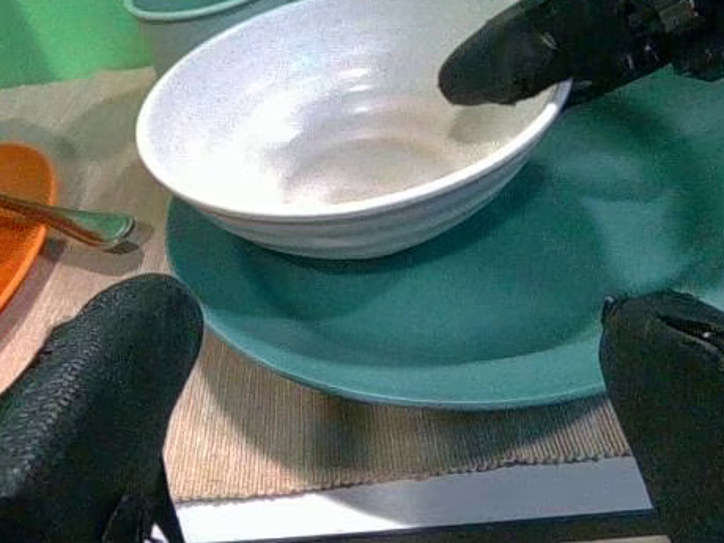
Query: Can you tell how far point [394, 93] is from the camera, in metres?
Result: 0.288
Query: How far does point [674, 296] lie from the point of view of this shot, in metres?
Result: 0.091
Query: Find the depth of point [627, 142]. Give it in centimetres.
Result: 26.4
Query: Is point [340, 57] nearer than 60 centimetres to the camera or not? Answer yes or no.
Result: yes
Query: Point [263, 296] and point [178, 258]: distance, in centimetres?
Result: 3.5
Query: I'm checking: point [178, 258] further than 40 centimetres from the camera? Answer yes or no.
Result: no
